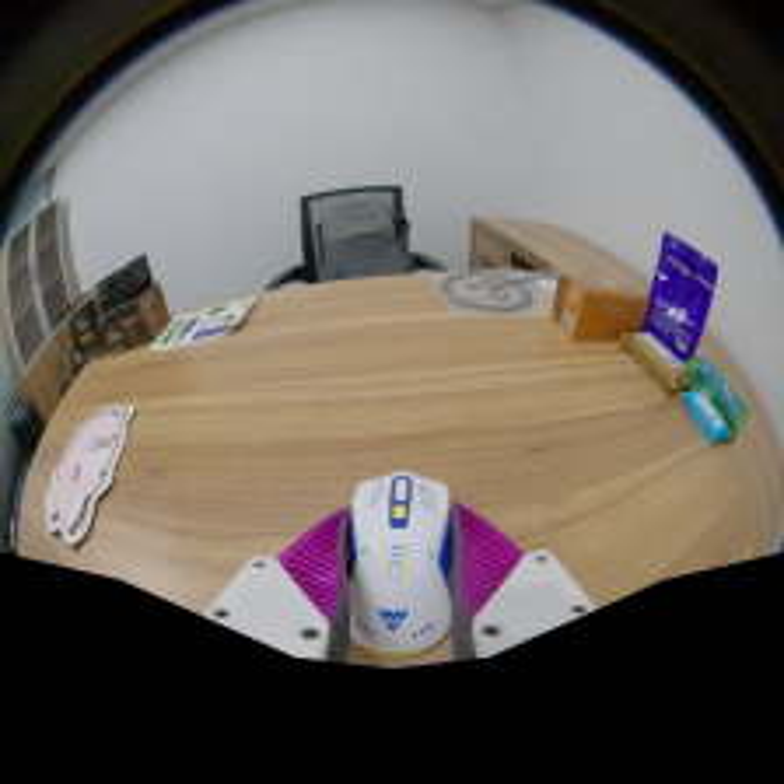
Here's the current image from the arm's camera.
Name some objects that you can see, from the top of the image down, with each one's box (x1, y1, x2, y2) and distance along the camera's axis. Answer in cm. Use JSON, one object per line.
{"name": "black office chair", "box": [266, 186, 444, 290], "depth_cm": 99.3}
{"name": "brown cardboard box", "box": [553, 273, 648, 343], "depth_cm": 32.6}

